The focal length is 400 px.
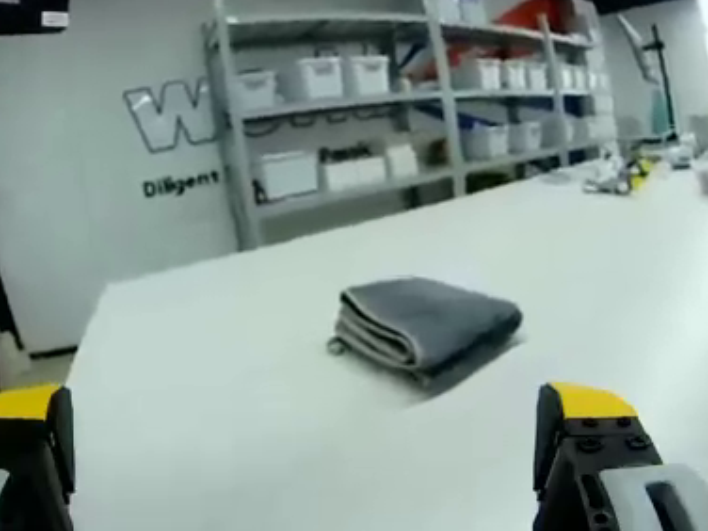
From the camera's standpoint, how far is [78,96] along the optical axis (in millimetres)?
1917

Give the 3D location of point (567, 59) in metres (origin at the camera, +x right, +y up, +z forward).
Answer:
(2.791, 2.426, 4.010)

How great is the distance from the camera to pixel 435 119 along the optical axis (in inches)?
130.45

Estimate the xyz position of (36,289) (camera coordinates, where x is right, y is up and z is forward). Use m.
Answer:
(-2.000, -0.223, 1.969)

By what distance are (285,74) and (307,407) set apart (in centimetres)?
219.8

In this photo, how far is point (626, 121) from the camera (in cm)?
461.7

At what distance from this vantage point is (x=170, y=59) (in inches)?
86.89

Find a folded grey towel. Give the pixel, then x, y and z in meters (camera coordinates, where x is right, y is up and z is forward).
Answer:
(426, 326), at (0.080, -0.068, 0.434)

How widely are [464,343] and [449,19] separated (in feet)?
9.413

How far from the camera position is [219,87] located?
7.670 feet

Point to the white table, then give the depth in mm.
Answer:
[311, 481], 303 mm

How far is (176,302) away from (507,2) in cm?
467.5

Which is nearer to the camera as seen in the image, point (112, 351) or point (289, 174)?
point (112, 351)

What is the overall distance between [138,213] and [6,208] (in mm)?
916

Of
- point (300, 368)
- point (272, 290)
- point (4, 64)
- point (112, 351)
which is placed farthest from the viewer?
point (4, 64)

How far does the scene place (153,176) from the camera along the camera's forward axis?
2321 millimetres

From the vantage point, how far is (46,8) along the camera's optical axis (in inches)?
8.60

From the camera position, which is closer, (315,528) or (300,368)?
(315,528)

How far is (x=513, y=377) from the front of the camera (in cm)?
40.0
